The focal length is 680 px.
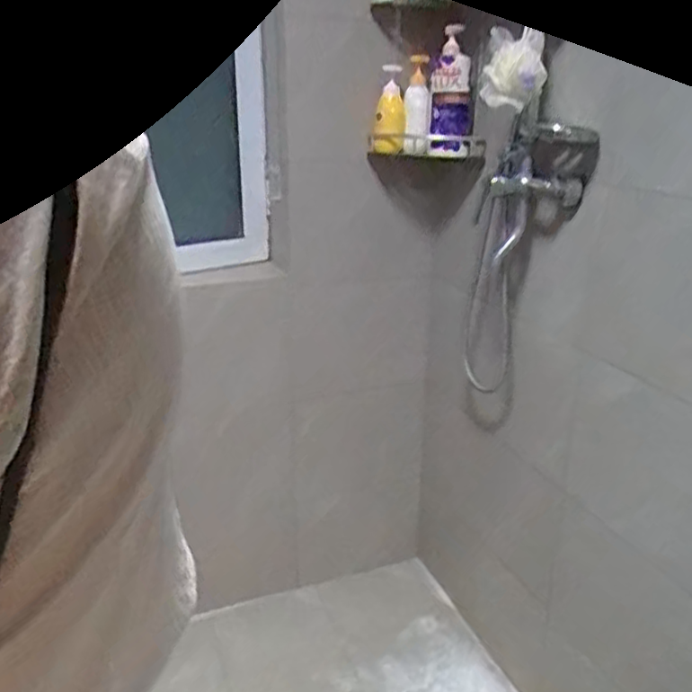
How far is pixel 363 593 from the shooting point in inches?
79.31

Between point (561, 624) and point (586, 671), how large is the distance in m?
0.102

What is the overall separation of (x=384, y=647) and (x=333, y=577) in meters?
0.334

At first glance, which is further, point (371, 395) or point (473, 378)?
point (371, 395)

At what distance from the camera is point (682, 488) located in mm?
1164

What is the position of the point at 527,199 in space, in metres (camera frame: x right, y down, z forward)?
(0.385, -0.311, 1.428)

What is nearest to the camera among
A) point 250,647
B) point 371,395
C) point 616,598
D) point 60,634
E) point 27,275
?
point 27,275

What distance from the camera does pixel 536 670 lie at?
1.607m

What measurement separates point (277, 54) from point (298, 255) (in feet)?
1.729

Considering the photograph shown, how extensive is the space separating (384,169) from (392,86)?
0.670 feet

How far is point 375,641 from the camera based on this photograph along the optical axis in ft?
6.027

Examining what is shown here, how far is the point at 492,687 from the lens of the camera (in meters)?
1.678

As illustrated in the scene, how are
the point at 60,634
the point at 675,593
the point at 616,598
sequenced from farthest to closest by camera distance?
the point at 616,598
the point at 675,593
the point at 60,634

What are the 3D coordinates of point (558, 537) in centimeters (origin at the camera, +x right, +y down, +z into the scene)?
(46.4, 41.9, 147.3)

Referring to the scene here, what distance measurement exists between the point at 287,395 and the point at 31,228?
1890 mm

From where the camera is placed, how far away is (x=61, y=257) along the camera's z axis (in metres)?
0.197

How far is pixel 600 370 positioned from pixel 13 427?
119.5 cm

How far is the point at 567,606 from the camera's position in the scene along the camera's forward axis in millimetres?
1464

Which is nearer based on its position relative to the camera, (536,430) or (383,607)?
(536,430)

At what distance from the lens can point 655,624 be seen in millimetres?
1282

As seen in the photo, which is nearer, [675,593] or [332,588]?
[675,593]

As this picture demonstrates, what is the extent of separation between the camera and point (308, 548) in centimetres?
211.1

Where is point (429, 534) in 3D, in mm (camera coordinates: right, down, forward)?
(249, 565, 2026)
